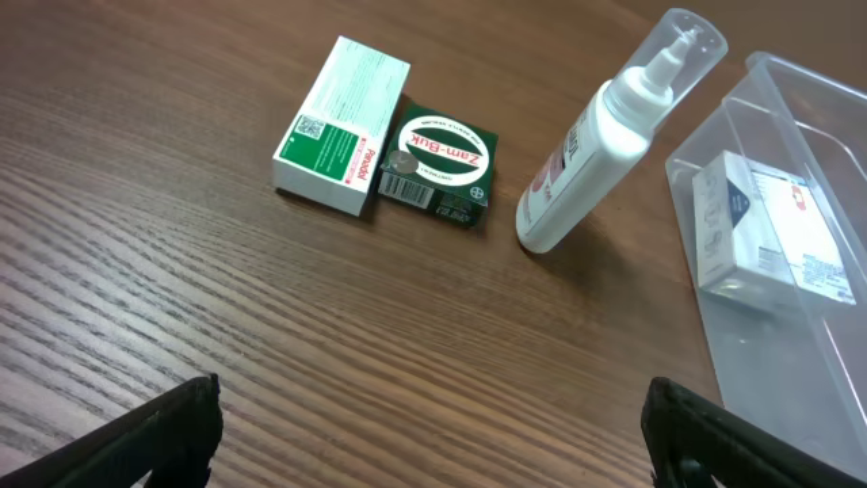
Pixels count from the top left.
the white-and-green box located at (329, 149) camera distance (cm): 23.6
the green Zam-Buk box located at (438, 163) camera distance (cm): 25.6
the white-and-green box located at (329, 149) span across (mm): 49
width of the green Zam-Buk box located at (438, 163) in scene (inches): 2.5
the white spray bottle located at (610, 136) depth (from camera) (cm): 20.0
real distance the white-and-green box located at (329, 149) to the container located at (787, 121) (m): 0.266
